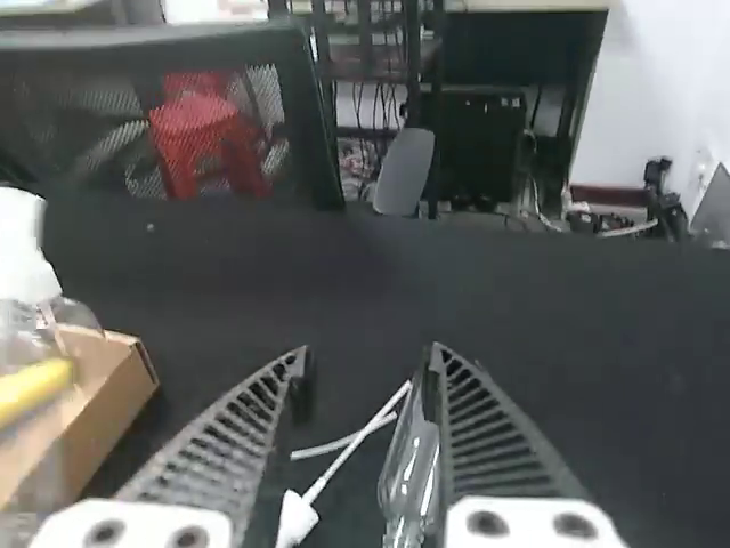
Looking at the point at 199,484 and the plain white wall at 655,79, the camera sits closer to the point at 199,484.
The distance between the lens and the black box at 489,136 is 60 inches.
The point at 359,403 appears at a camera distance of 14 inches.
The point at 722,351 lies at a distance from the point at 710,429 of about 3 inches.
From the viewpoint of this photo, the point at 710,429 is 13 inches away.
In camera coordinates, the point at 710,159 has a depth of 52 inches.
